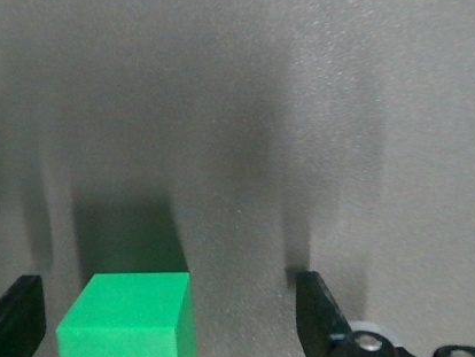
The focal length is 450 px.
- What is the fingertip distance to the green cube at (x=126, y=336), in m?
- 0.041 m from the fingertips.
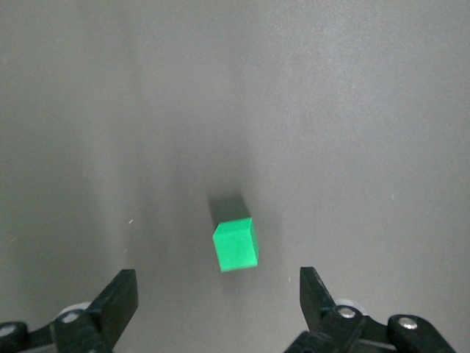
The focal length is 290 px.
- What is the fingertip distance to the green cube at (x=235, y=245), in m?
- 0.095 m from the fingertips.
